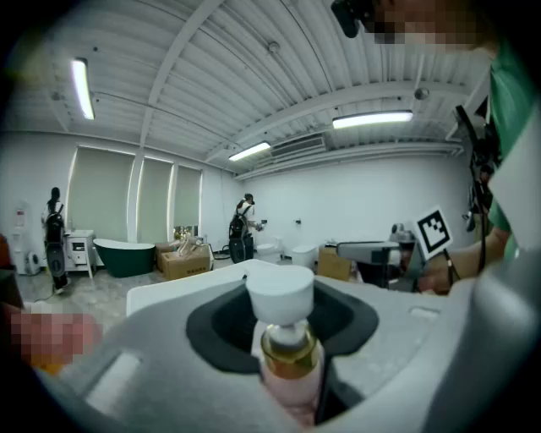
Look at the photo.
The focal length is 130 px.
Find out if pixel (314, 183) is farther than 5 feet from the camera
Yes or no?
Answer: yes
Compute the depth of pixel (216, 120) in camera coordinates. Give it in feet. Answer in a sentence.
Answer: In camera coordinates, pixel (216, 120) has a depth of 6.3 feet.
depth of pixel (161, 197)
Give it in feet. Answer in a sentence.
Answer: From where the picture was taken, pixel (161, 197) is about 8.4 feet away.
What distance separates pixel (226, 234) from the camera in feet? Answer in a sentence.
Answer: The camera is separated from pixel (226, 234) by 13.3 feet.
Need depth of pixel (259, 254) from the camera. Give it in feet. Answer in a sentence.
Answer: Relative to the camera, pixel (259, 254) sits at a depth of 9.7 feet.
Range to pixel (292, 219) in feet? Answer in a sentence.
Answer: Looking through the camera, pixel (292, 219) is about 11.4 feet away.
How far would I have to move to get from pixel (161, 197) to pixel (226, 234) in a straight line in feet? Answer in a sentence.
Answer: The straight-line distance between pixel (161, 197) and pixel (226, 234) is 7.3 feet.
